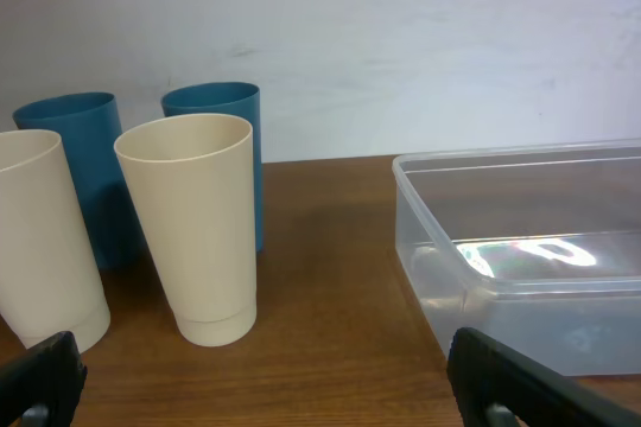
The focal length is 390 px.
Which direction, right or left, do you sweep the blue cup seen at 100,182 to get it farther from the gripper, as the camera sees it?
left
Suppose a hand presses on the camera-view right side of the blue cup seen at 100,182 and shoves it sideways; will the blue cup seen at 100,182 go toward the gripper or away from the gripper?
away from the gripper
